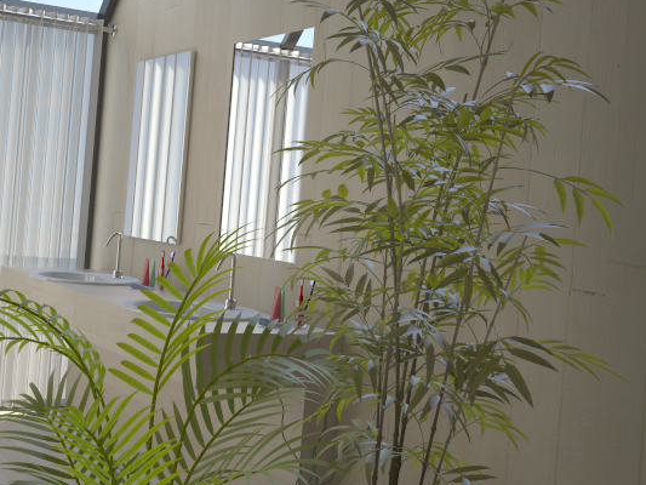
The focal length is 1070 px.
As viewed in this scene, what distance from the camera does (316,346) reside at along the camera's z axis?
140 inches

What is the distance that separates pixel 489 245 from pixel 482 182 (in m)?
0.98

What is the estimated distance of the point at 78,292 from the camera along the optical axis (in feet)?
14.2

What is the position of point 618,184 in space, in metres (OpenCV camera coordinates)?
(0.71, -0.14, 2.61)

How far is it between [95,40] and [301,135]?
216 cm

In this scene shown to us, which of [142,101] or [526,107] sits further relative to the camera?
[142,101]

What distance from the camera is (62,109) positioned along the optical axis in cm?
560

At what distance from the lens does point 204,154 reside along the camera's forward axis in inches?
182

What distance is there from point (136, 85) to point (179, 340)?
350 centimetres

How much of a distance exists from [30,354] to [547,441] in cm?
353

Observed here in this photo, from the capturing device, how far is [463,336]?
121 inches

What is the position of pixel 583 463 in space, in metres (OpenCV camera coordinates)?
(0.63, 0.54, 2.67)

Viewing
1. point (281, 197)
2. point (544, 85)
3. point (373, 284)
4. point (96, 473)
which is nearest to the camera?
point (96, 473)

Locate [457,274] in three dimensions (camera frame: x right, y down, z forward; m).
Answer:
(0.26, 0.06, 2.08)

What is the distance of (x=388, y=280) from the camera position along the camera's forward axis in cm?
340

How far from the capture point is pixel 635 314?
2.55 meters

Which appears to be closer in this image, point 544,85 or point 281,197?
point 544,85

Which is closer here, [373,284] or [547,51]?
[547,51]

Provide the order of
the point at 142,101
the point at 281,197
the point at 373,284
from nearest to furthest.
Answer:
the point at 373,284
the point at 281,197
the point at 142,101

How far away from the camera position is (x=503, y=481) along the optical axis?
9.53 feet

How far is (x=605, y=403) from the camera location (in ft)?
8.58

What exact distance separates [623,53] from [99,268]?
3.65 metres

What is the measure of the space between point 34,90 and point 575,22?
3.46 m
